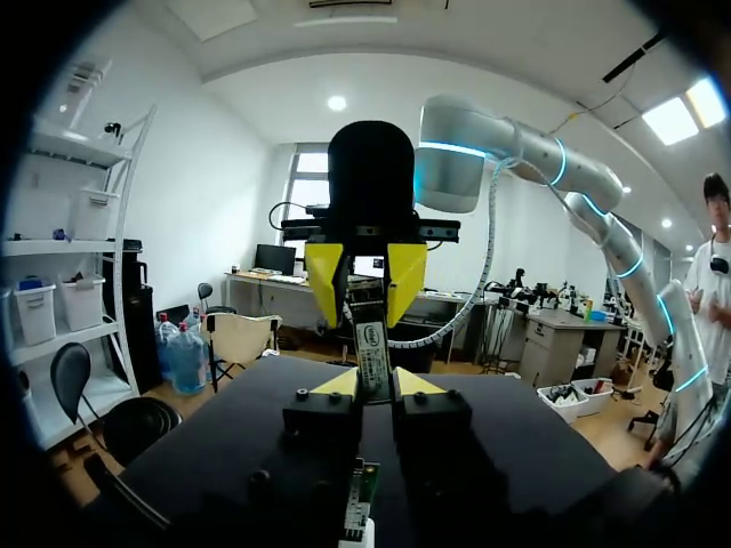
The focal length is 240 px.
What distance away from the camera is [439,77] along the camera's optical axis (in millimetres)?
1367

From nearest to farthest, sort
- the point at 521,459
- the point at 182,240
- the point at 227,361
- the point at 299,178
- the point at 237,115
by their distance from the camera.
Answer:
the point at 521,459, the point at 227,361, the point at 182,240, the point at 237,115, the point at 299,178

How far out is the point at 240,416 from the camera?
0.300 metres

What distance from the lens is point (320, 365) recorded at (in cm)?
55.4

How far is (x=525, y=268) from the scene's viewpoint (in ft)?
8.906

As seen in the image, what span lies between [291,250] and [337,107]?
179.9 centimetres

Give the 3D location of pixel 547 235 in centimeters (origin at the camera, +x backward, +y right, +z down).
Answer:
(-265.6, 235.0, -59.8)

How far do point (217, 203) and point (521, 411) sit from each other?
2889mm

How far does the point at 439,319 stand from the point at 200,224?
9.389 ft

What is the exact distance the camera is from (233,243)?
8.272 ft

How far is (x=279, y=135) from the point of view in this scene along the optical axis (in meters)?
2.605

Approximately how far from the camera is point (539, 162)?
278 mm

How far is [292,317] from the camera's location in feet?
9.760

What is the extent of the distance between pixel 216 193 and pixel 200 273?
871mm

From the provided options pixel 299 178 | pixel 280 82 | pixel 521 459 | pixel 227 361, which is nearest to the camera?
pixel 521 459

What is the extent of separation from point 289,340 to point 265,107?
2719mm

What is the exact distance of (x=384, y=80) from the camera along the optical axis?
152.0 centimetres

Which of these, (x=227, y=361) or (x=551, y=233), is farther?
(x=551, y=233)

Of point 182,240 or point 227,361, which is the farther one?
point 182,240

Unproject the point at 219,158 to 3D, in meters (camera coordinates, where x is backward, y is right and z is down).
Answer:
(-1.934, -1.683, -1.302)

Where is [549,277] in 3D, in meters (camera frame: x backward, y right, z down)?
(-2.655, 2.358, -0.017)

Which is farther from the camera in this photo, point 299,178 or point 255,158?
point 299,178

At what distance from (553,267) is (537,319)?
158.8cm
